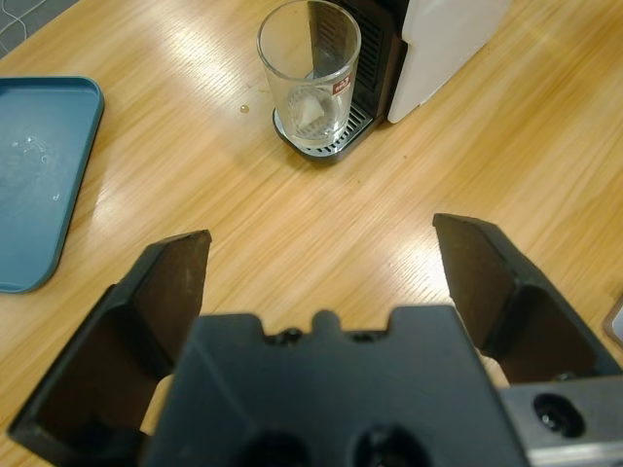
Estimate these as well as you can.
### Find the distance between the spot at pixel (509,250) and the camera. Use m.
Depth: 0.084 m.

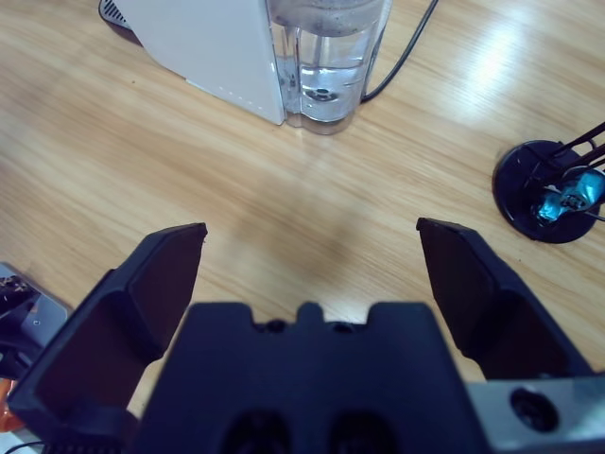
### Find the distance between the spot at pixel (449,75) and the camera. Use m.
Depth: 0.319 m.

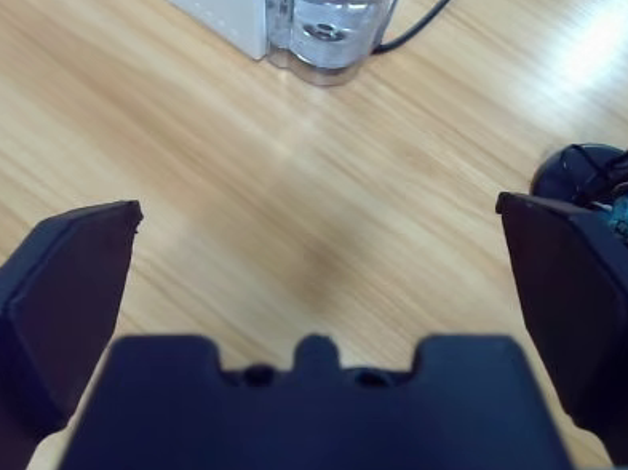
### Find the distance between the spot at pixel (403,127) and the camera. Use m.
Depth: 0.370 m.

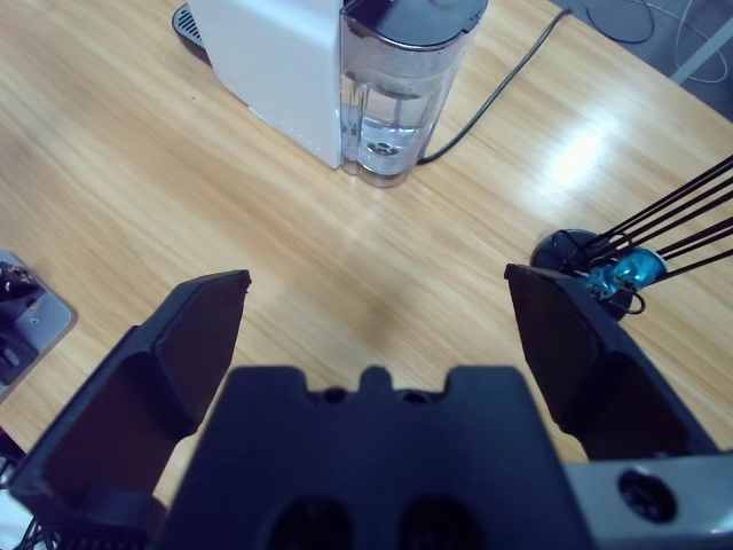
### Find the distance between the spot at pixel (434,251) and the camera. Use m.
Depth: 0.360 m.

